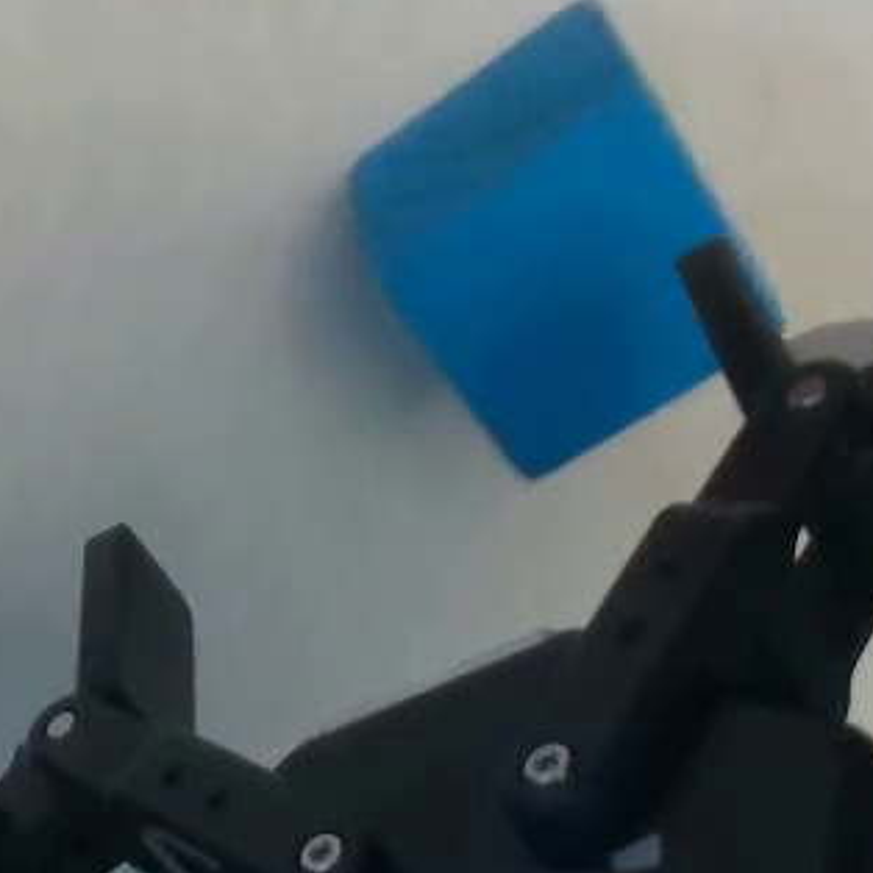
### How far does the blue block lie from the point of view of this shot in mm? No need to be exact.
263 mm

### Give me the width of the blue block, please. Use mm. No need to be exact.
48 mm

